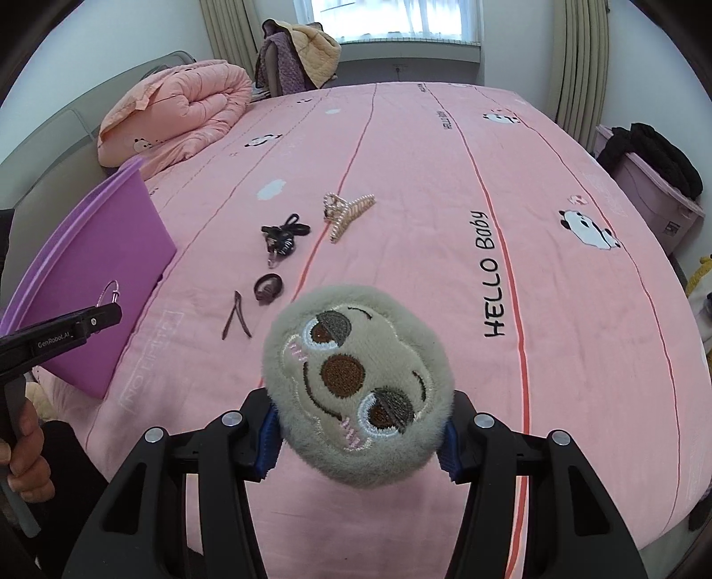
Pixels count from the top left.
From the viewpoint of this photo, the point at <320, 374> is 85 mm away.
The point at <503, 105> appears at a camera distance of 743 mm.
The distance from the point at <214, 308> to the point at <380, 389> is 299 mm.
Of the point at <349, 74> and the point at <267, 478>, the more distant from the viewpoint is the point at <349, 74>.
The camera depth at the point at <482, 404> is 208 mm.
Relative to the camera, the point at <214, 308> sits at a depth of 313 mm.
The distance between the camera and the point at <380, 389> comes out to 81 mm.
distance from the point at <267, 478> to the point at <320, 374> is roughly 176 mm
